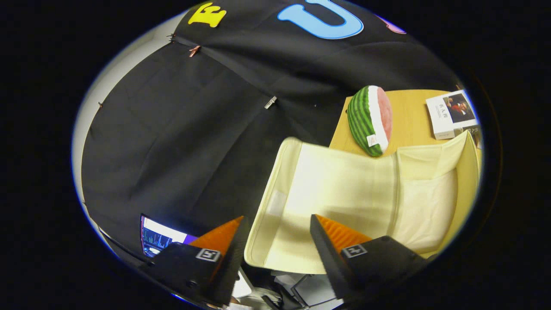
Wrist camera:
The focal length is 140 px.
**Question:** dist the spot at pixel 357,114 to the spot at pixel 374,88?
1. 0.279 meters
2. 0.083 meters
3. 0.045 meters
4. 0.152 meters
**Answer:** 4

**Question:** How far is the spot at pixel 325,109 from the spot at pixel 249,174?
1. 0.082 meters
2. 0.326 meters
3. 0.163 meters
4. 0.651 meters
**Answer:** 4

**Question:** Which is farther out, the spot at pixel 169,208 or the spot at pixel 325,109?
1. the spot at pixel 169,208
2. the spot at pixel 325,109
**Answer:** 2

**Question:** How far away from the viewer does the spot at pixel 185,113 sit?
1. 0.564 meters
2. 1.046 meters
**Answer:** 1

